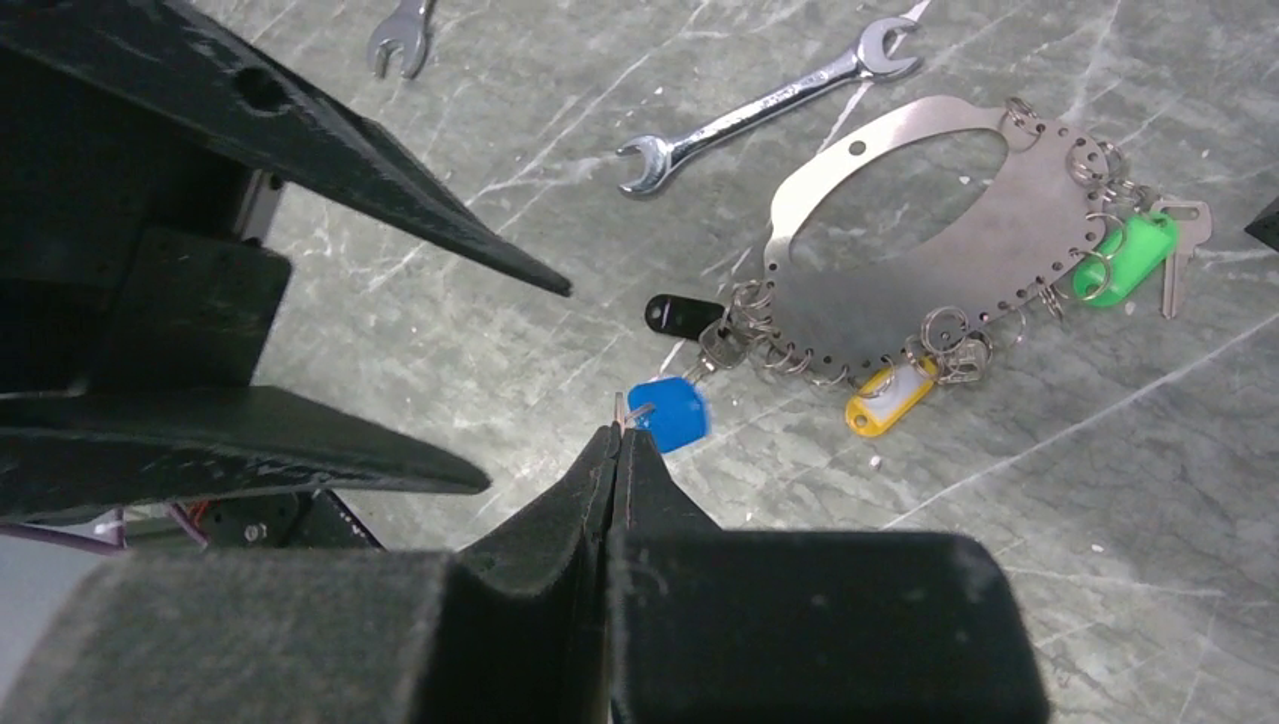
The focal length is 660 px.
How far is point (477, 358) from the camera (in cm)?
39.8
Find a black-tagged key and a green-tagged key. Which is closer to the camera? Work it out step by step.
Black-tagged key: pixel (677, 315), depth: about 35.6 cm
Green-tagged key: pixel (1148, 234), depth: about 28.7 cm
Compare the depths: 28.7 < 35.6
Closer to the camera: green-tagged key
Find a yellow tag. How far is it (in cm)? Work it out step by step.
Location: (872, 414)
Edges: (873, 376), (906, 411)
Size in pixels = sqrt((906 - 873)^2 + (411 - 376)^2) = 48 px
True size: about 2.3 cm
Depth = focal length * true size / size in pixels = 660 * 2.3 / 48 = 31.6 cm
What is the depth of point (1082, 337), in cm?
29.6
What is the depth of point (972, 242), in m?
0.311
